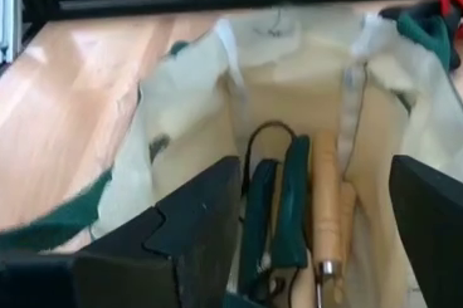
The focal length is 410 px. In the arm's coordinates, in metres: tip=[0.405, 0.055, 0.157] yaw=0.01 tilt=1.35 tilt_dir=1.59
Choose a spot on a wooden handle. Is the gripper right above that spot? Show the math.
Wooden handle: at (329, 211)
Going straight down, the gripper lands: below the picture
Offset right in the picture ~ 0.014 m
Offset up in the picture ~ 0.089 m
Picture right, in the arm's axes = (cos(yaw), sin(yaw)) = (cos(0.01), sin(0.01)) = (1.000, 0.010)
Picture up, in the arm's axes = (-sin(yaw), cos(yaw)) = (-0.010, 1.000)
Move = offset right * picture right + offset up * picture up = 0.014 * (1.000, 0.010) + 0.089 * (-0.010, 1.000) = (0.013, 0.089) m
Target = tip + move = (0.405, 0.055) + (0.013, 0.089) = (0.418, 0.144) m
Length of the move = sqrt(0.013**2 + 0.089**2) = 0.090 m
Lined up (within 0.02 m)? 0.090 >= 0.02, so no
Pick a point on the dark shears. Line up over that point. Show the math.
Dark shears: at (281, 213)
Going straight down, the gripper lands: below the picture
Offset right in the picture ~ -0.015 m
Offset up in the picture ~ 0.081 m
Picture right, in the arm's axes = (cos(yaw), sin(yaw)) = (cos(0.01), sin(0.01)) = (1.000, 0.010)
Picture up, in the arm's axes = (-sin(yaw), cos(yaw)) = (-0.010, 1.000)
Move = offset right * picture right + offset up * picture up = -0.015 * (1.000, 0.010) + 0.081 * (-0.010, 1.000) = (-0.016, 0.081) m
Target = tip + move = (0.405, 0.055) + (-0.016, 0.081) = (0.389, 0.136) m
Length of the move = sqrt((-0.016)**2 + 0.081**2) = 0.083 m
Lined up already (within 0.02 m)? 0.083 >= 0.02, so no
